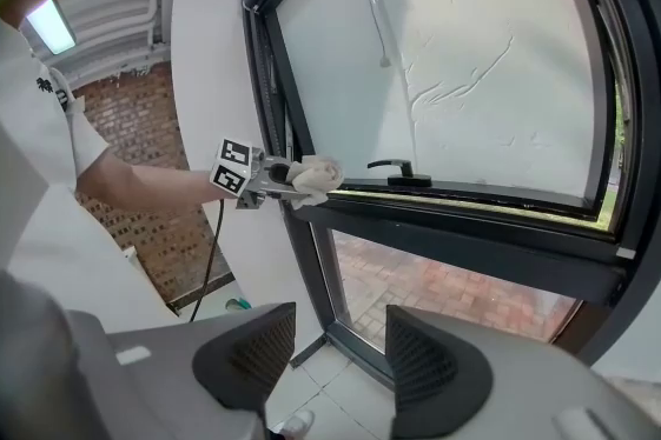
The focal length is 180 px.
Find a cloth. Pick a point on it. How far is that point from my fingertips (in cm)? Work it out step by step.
Where the fingertips would meet: pixel (330, 303), depth ≈ 10.7 cm
Cloth: pixel (317, 175), depth ≈ 31.6 cm
Ahead = object depth − fingertip depth = 31.6 − 10.7 = 20.9 cm
Right of the fingertips ≈ -3.7 cm
Down from the fingertips ≈ -13.3 cm
Distance = √(ahead² + right² + down²) = √(20.9² + (-3.7)² + (-13.3)²) = 25.0 cm
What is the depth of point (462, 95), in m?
0.26
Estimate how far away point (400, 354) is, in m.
0.08
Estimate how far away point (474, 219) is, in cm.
22.6
